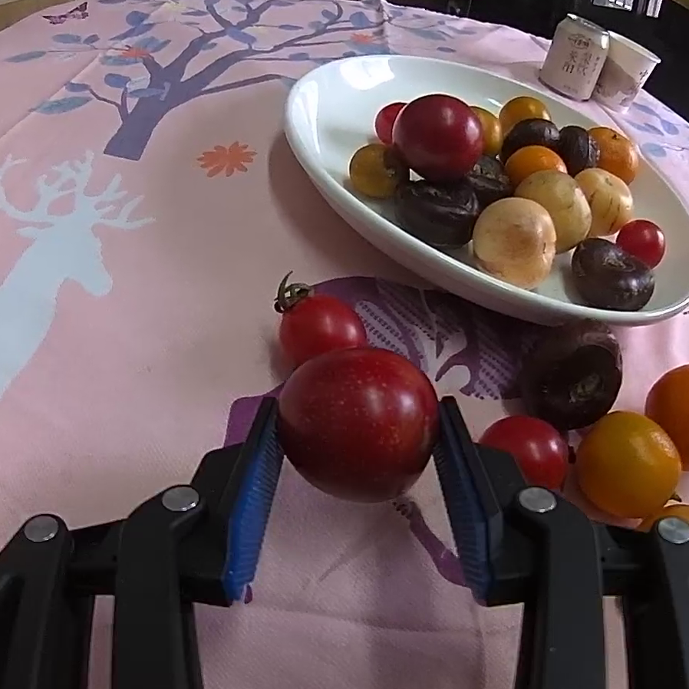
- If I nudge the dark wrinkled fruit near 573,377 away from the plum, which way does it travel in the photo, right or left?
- Right.
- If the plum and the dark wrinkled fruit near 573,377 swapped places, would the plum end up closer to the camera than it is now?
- No.
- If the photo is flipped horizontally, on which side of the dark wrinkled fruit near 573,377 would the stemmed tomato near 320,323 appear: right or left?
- Right.
